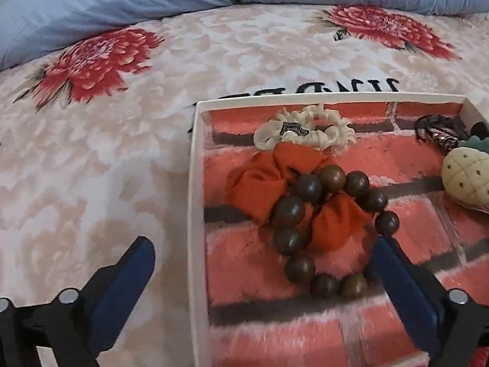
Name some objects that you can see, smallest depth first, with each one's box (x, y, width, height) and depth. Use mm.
1. brown wooden bead bracelet: [273, 164, 127, 135], 160 mm
2. orange fabric scrunchie: [225, 142, 144, 109], 180 mm
3. cream fabric scrunchie: [253, 104, 103, 49], 237 mm

